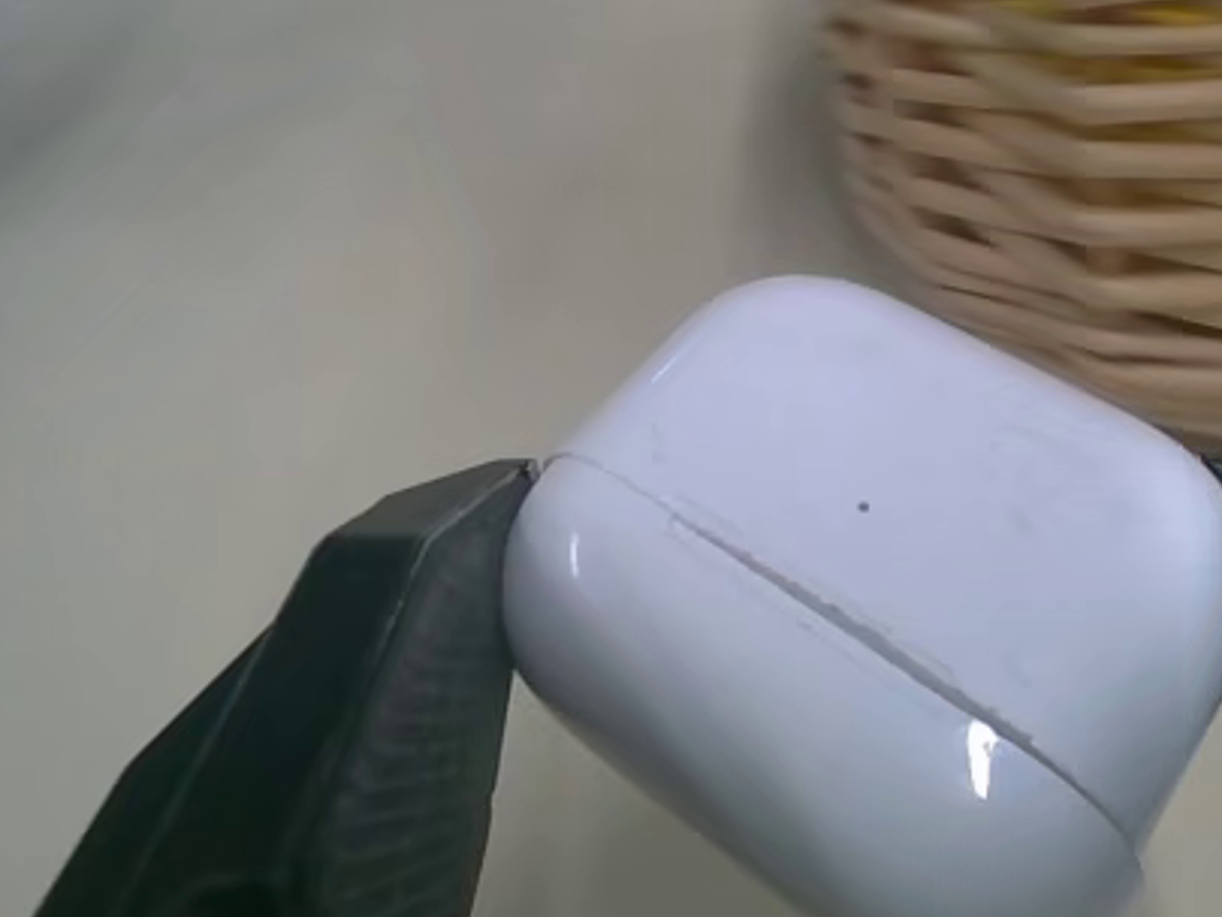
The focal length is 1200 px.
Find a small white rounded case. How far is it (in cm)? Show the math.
Location: (888, 613)
Endpoints: (553, 461), (1180, 774)
Span in the image = sqrt((1180 - 553)**2 + (774 - 461)**2) = 701 px
True span ~ 4.9 cm
Distance from the camera = focal length * true span / span in the image = 1200 * 4.9 / 701 = 8.4 cm
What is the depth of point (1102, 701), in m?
0.08
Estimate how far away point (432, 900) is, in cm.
7.0
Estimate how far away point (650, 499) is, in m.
0.09
